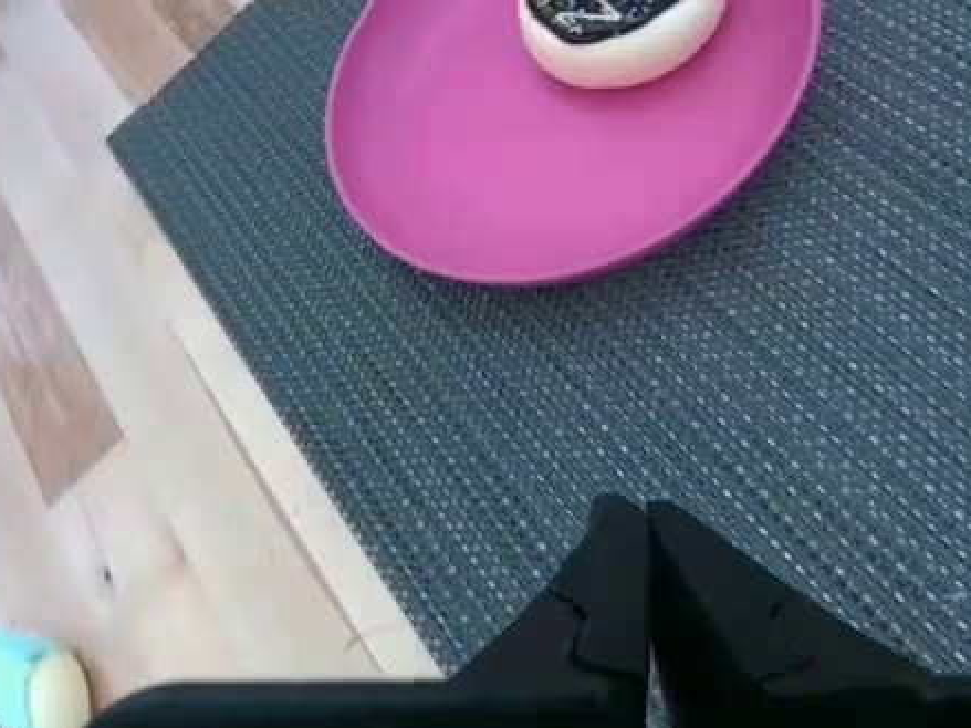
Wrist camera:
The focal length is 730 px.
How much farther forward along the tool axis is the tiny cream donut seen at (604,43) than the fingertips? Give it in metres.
Roughly 0.192 metres.
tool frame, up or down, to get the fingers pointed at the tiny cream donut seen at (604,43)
Up.
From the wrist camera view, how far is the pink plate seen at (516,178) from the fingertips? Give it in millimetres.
Roughly 209 millimetres.
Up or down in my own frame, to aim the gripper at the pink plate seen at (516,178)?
Up.
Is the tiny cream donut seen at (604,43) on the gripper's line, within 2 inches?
Nope.
